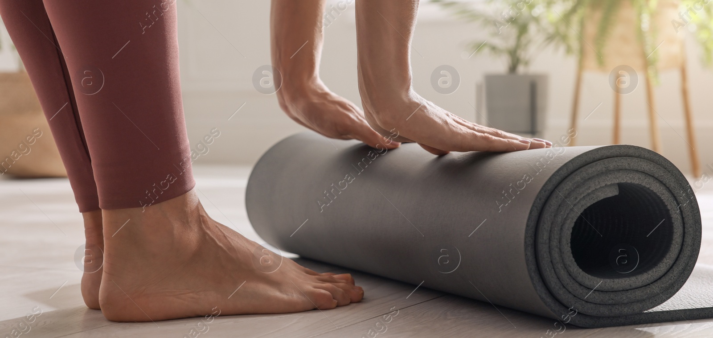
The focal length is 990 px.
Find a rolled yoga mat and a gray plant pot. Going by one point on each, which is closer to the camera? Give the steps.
Rolled yoga mat: at (495, 225), depth ≈ 97.8 cm
Gray plant pot: at (517, 103), depth ≈ 255.5 cm
Compare the depths: 97.8 < 255.5
Closer to the camera: rolled yoga mat
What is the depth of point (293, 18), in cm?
125.7
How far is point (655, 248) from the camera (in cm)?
100.5
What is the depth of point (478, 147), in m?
1.050
